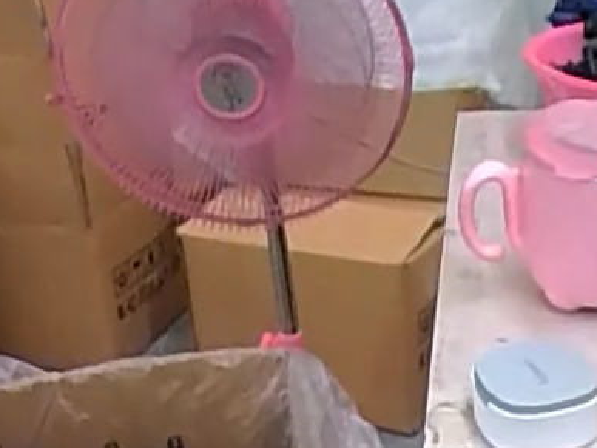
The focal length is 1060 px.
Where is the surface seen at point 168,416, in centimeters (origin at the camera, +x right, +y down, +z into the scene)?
(-13.2, 19.7, 109.6)

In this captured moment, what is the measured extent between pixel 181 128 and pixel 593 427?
29.03 inches

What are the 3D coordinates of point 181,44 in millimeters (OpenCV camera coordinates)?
(-109, -169, 1020)

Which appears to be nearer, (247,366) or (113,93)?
(247,366)

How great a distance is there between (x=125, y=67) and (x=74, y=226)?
0.792 meters

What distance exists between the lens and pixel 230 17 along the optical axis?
105.6 cm

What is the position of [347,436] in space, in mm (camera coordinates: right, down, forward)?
(51, 221, 1095)

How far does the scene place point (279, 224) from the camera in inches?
45.23

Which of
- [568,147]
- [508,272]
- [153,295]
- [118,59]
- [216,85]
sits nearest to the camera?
[568,147]

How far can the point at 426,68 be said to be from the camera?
1.722 metres

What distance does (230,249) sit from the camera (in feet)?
5.750

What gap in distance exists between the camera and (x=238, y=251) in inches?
68.38

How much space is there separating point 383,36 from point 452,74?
28.11 inches

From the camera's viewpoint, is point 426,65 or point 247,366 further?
point 426,65

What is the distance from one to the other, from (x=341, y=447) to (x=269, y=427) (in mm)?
78

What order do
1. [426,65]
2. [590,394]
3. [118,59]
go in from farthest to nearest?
[426,65] → [118,59] → [590,394]

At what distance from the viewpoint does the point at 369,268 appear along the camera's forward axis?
1.615 meters

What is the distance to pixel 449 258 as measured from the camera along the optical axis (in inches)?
24.34

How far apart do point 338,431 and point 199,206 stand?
0.286 metres

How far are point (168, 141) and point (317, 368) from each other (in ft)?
0.951

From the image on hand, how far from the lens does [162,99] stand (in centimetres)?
111.7

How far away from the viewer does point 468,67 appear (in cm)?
166.1
